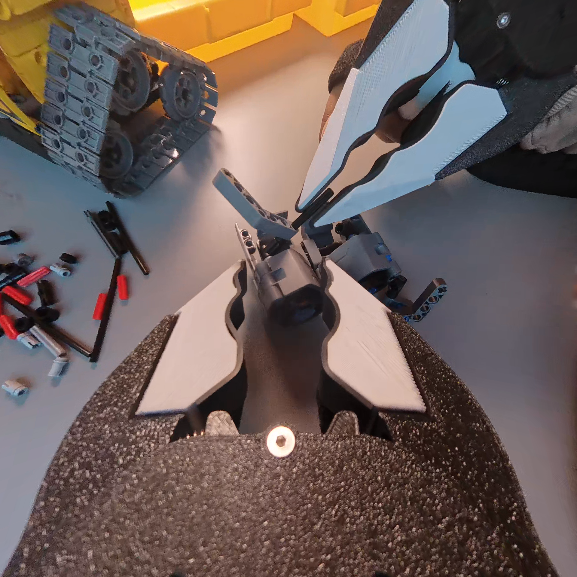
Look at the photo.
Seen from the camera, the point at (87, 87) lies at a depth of 13 centimetres.
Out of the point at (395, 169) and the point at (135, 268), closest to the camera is the point at (395, 169).
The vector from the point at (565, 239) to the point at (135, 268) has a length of 37 centimetres.
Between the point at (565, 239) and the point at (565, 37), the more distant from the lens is the point at (565, 239).
